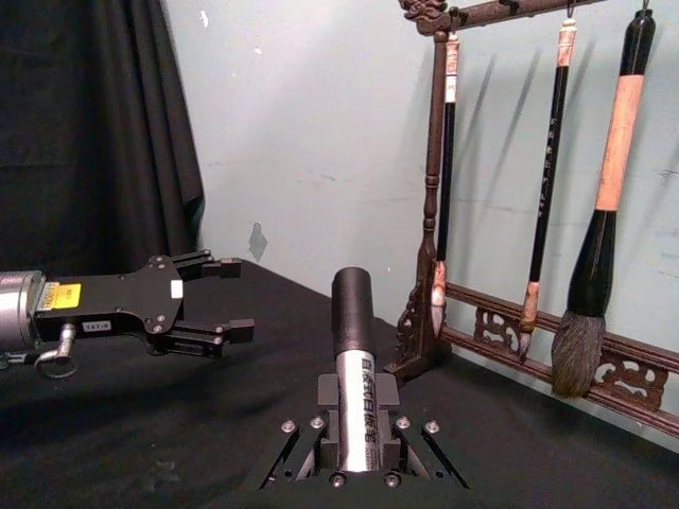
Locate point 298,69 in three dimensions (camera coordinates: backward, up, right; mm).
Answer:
(-591, 263, -54)

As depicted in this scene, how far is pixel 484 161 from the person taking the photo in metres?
0.40

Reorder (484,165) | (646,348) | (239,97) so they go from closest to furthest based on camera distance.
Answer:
(646,348) < (484,165) < (239,97)

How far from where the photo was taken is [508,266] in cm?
40.8

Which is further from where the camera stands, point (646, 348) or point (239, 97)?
point (239, 97)

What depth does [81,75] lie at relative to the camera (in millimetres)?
828

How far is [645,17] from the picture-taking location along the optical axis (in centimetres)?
23.7

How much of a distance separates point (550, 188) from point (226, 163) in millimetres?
649

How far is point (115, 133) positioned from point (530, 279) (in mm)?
873

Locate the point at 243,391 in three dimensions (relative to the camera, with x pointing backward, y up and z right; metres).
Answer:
(-0.415, -0.137, -0.093)

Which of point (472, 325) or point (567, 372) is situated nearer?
point (567, 372)

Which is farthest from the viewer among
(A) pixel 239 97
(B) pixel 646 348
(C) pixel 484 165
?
(A) pixel 239 97

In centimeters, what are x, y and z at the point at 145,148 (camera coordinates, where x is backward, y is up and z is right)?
(-88.0, 22.4, -40.5)

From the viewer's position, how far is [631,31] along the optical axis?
24.0cm

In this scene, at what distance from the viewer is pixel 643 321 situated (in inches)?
12.92

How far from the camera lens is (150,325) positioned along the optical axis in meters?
0.29

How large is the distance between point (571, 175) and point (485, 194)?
0.08 metres

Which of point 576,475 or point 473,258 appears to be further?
point 473,258

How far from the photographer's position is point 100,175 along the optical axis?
892mm

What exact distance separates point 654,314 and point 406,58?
1.100 ft

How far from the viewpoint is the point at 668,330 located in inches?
12.46

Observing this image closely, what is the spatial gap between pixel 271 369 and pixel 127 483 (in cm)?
17.3

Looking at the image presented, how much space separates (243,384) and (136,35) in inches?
30.31
